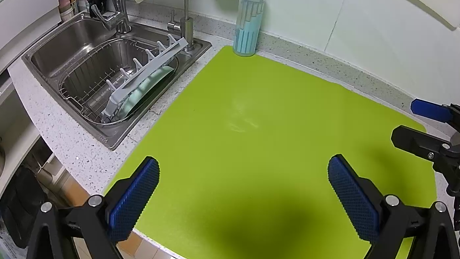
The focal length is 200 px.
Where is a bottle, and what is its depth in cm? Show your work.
Position in the image: (249, 19)
Edges: (237, 15), (262, 19)
Span in the image = √((262 − 237)² + (19 − 15)²) = 25 px
True span ≈ 6.2 cm
Distance from the camera = focal length × true span / span in the image = 200 × 6.2 / 25 = 49.6 cm
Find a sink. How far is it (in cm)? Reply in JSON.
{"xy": [77, 46], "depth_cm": 69.9}
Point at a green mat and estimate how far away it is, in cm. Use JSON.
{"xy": [275, 118], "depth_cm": 41.3}
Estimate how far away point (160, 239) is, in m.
0.227
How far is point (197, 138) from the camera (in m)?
0.357
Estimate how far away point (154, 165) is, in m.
0.102
